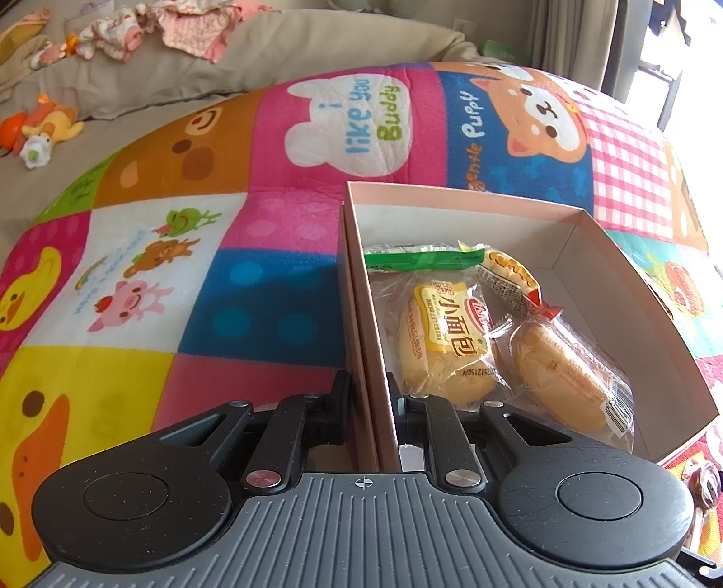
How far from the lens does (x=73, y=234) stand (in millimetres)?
282

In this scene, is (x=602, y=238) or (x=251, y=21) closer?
(x=602, y=238)

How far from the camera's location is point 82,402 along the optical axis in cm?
14.5

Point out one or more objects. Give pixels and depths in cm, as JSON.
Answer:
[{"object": "green packet", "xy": [420, 260], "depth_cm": 18.6}]

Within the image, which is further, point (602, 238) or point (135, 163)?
point (135, 163)

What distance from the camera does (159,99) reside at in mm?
793

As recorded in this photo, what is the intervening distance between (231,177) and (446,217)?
0.218 meters

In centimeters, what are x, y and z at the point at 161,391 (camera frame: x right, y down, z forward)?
(-11.0, 5.1, 15.8)

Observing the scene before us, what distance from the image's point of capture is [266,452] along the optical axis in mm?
66

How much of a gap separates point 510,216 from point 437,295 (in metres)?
0.099

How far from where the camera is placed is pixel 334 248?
25.4 centimetres

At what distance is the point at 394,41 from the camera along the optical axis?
2.436 ft

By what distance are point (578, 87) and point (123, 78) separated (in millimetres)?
1233

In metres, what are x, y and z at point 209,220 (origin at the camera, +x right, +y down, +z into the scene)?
(-0.143, -0.072, 0.290)

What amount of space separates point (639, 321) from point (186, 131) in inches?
17.37

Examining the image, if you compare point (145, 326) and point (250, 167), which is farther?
point (250, 167)

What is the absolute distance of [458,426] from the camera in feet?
0.254

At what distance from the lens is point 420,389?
5.92 inches
